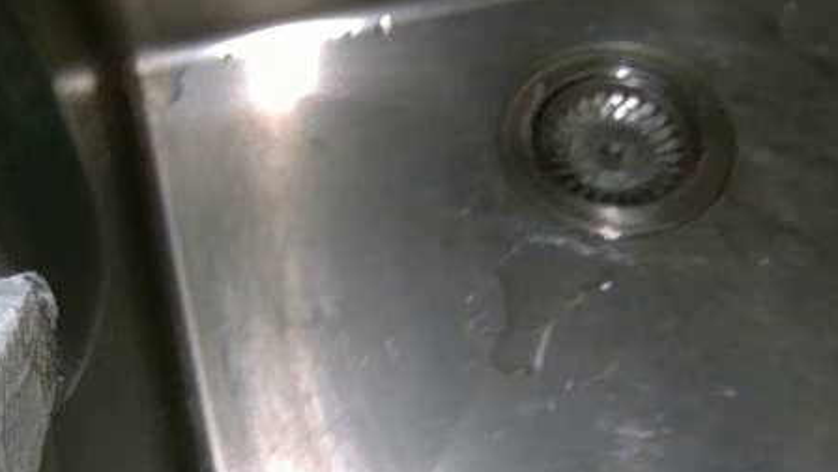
The sink drain at 612,133: how wide?
a: 11.2 centimetres
b: 50.3 centimetres
c: 23.8 centimetres
a
How far does the sink drain at 612,133 lie from the point of view of this shot?
a: 117.1 centimetres
b: 431.8 centimetres
c: 224.9 centimetres
d: 61.0 centimetres
d
